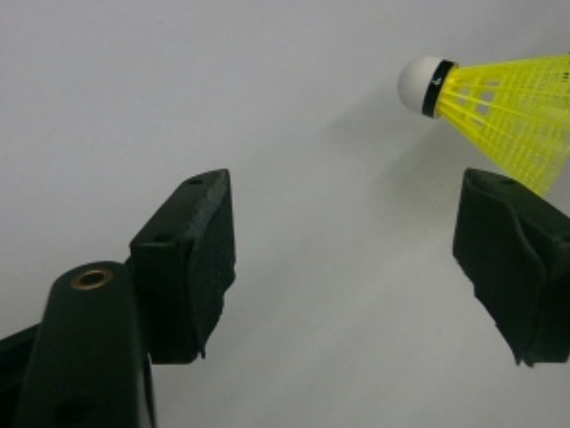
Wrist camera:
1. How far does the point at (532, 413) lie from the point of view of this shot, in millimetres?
The point at (532, 413) sits about 188 mm away.
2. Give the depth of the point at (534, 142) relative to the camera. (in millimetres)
164 mm from the camera.
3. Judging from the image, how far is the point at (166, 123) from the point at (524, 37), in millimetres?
Estimated: 260 mm.
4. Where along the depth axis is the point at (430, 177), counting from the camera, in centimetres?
About 24 cm from the camera.
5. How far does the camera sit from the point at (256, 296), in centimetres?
I'd estimate 20 cm.
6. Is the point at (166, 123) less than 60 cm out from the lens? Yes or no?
Yes.
